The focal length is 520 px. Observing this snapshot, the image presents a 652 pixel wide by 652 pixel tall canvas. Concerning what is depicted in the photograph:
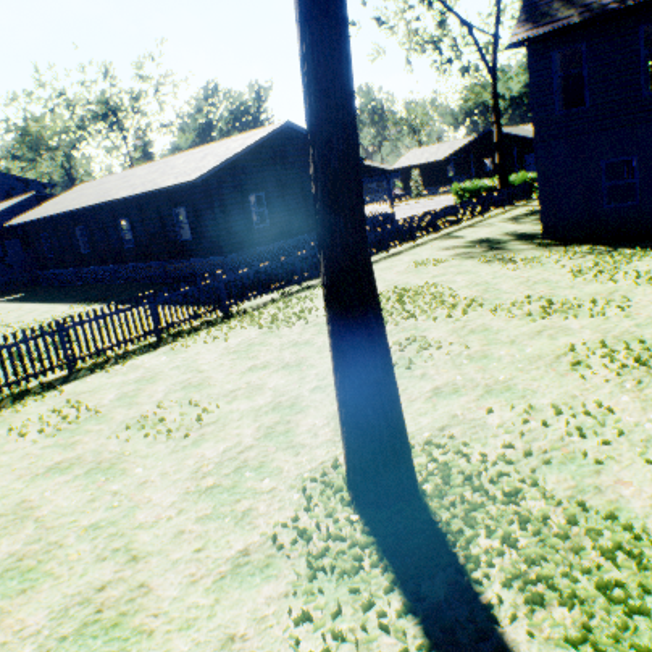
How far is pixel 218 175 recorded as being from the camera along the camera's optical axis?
22.1m

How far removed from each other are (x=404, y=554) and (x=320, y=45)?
14.3ft

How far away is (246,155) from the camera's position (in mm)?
23330

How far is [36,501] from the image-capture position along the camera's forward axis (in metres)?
6.51

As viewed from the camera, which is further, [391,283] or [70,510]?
[391,283]

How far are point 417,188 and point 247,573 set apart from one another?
61.1 meters

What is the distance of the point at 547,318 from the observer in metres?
10.2

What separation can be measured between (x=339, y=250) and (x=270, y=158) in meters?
21.5

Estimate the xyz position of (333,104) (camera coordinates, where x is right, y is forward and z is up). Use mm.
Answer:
(54, 4271, 1892)

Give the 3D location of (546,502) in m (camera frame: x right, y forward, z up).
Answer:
(2.02, 4.98, -1.61)

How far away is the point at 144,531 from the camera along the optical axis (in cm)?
554

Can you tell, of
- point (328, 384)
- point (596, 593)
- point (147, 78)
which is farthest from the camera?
point (147, 78)

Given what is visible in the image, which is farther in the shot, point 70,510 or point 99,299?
point 99,299

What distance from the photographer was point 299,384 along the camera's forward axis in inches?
353

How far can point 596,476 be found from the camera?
529 cm

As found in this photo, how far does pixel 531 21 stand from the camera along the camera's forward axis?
17.5m

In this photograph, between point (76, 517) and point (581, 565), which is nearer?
point (581, 565)

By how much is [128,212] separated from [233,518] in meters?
24.2

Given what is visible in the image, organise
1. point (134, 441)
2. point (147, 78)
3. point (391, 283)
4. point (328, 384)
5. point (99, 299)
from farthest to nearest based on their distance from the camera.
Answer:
point (147, 78) > point (99, 299) > point (391, 283) > point (328, 384) > point (134, 441)

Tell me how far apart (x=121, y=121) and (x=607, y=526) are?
220 feet

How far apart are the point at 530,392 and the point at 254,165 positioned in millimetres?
19531

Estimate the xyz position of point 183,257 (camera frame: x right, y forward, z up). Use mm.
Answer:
(-6959, 24544, 3390)

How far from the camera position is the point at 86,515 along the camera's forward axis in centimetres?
601
